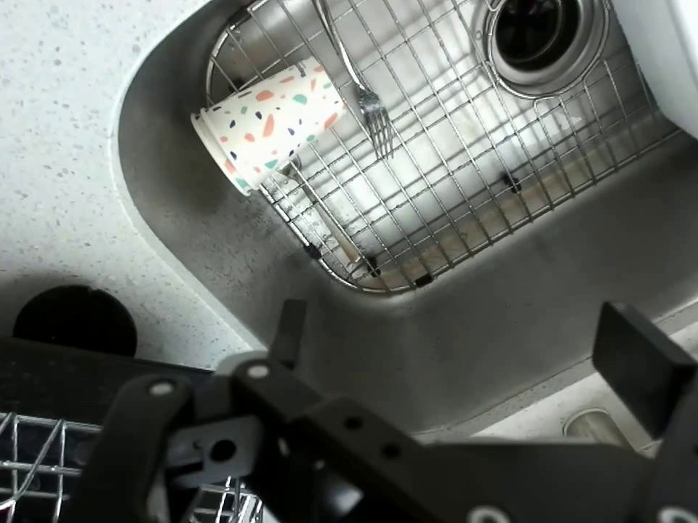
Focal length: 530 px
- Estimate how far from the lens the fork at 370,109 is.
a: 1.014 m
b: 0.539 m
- b
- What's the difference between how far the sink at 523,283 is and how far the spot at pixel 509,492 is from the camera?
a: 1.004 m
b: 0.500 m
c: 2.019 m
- b
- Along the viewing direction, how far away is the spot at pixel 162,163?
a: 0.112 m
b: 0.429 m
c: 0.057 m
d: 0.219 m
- b
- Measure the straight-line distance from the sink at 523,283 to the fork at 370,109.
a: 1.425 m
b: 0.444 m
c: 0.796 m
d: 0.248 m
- d
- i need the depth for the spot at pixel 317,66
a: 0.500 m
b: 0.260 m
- a
